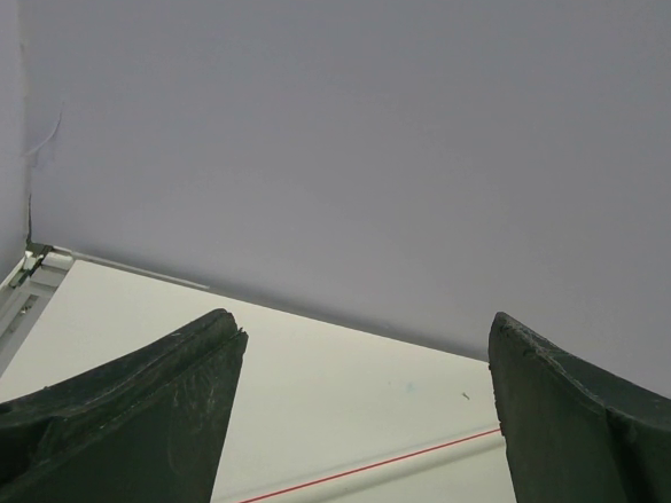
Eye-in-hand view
Guess how far pixel x=188, y=158 is from the lens. Use inches. A rough figure will do.
22 in.
Pixel x=606, y=25 — depth, in inches? A rough figure will do.
17 in.
What's the depth to pixel x=72, y=471, in inches? A rough figure will do.
3 in.
